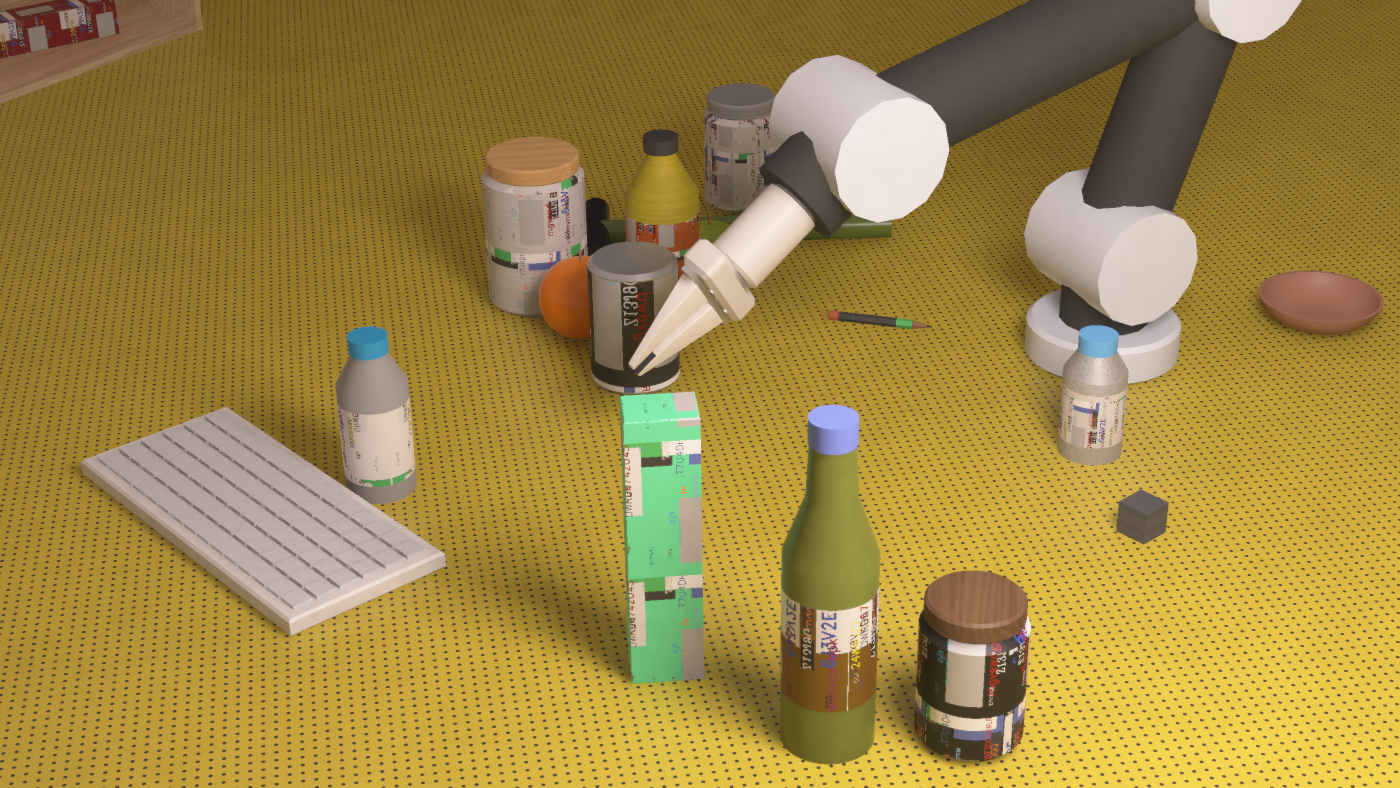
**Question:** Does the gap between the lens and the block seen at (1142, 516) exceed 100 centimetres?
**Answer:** yes

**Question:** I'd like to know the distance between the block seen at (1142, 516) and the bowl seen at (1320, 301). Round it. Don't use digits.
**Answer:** forty-five centimetres

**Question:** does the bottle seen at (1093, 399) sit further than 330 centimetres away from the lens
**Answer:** no

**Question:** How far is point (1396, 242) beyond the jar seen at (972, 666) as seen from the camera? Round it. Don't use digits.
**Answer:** seventy-three centimetres

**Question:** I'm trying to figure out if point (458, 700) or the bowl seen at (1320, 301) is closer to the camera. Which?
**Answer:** point (458, 700)

